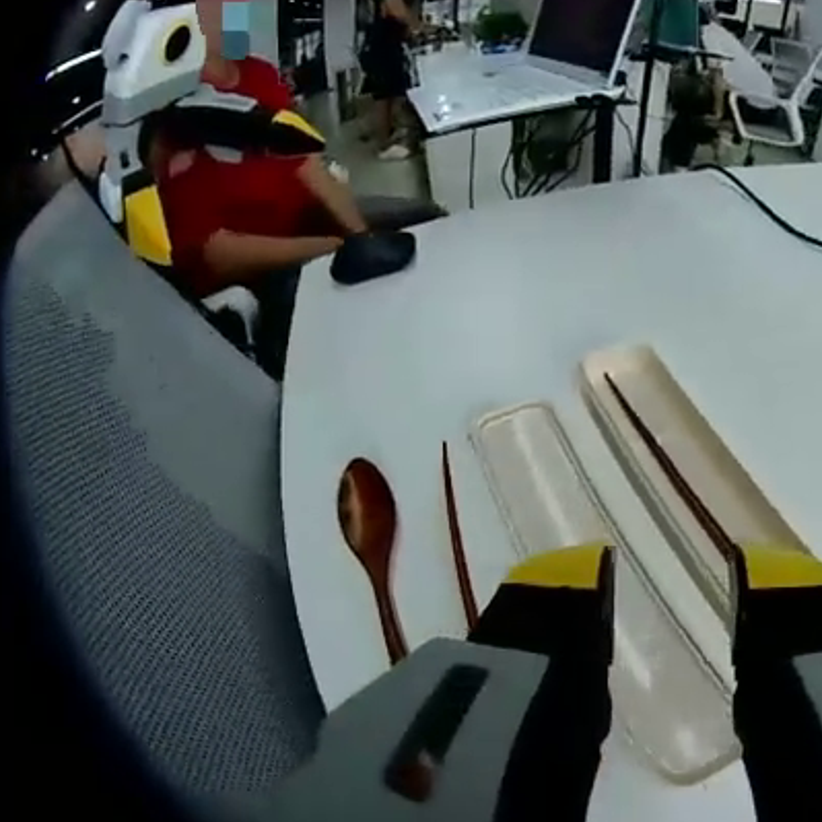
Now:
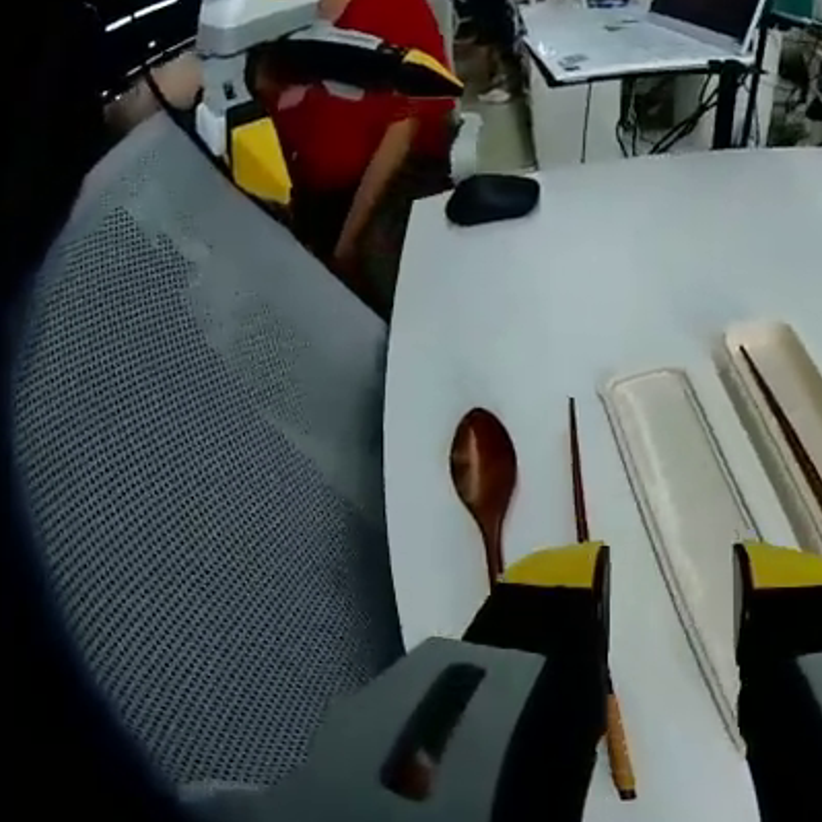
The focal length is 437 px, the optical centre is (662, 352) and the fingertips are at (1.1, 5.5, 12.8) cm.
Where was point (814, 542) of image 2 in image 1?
[692, 561]
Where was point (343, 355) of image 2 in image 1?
[241, 419]
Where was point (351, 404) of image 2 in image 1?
[251, 466]
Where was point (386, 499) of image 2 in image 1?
[287, 550]
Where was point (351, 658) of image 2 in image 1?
[268, 700]
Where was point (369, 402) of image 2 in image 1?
[267, 463]
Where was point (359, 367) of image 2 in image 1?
[256, 430]
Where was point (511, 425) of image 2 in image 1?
[389, 472]
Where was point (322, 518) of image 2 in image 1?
[229, 569]
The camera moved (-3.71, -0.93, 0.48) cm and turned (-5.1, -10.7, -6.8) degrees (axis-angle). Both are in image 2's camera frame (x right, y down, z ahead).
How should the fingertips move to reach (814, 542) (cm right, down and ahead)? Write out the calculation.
In image 1: (692, 561)
Lens distortion: too large to triangulate
Depth by eye ≈ 21.3 cm
Right of the camera ≈ 8.4 cm
Down from the camera ≈ 10.5 cm
Offset = (right, down, depth) - fingertips = (8.4, 10.5, 21.3) - (1.1, 5.5, 12.8) = (7.3, 5.0, 8.5) cm
Would closing now pinch that exact spot? no
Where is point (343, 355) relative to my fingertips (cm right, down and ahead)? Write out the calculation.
In image 1: (241, 419)
Lens distortion: too large to triangulate
Depth by eye ≈ 24.6 cm
Right of the camera ≈ -22.4 cm
Down from the camera ≈ 0.2 cm
Offset = (right, down, depth) - fingertips = (-22.4, 0.2, 24.6) - (1.1, 5.5, 12.8) = (-23.5, -5.3, 11.8) cm
Would closing now pinch that exact spot? no
